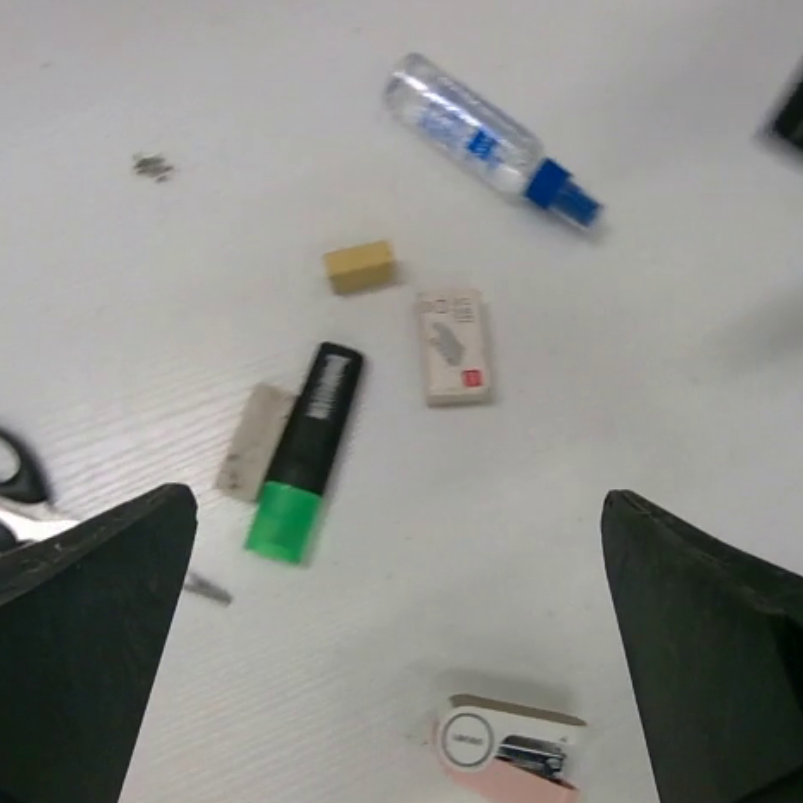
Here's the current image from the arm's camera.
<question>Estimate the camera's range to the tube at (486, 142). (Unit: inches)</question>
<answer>13.2</answer>
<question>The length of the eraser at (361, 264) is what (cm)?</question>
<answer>3.4</answer>
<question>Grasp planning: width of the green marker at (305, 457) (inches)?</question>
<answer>1.1</answer>
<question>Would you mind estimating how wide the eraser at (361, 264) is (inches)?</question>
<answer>0.9</answer>
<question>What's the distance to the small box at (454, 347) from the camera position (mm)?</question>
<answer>322</answer>
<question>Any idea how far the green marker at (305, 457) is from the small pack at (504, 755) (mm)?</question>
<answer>152</answer>
